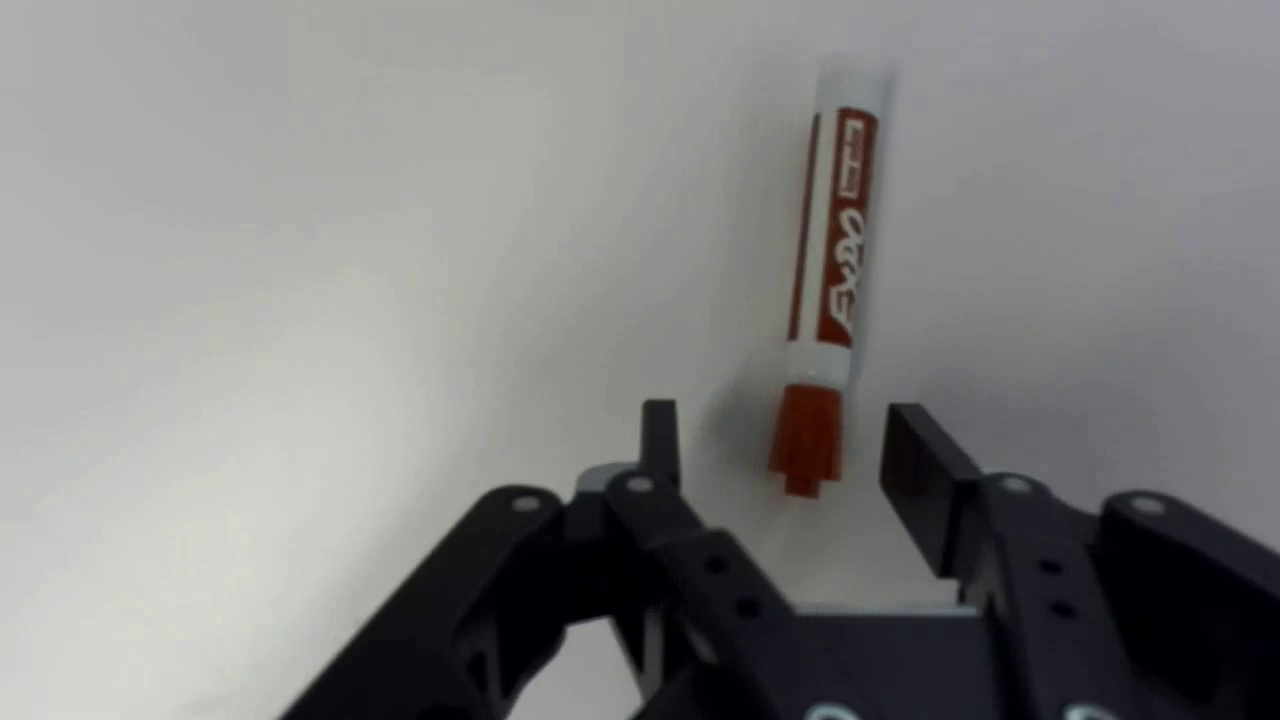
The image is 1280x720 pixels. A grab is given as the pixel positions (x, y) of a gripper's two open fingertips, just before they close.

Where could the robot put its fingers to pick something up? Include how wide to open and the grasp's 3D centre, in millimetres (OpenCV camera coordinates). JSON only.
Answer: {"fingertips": [[745, 240], [908, 274]], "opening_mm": 46, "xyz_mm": [51, -30, 205]}

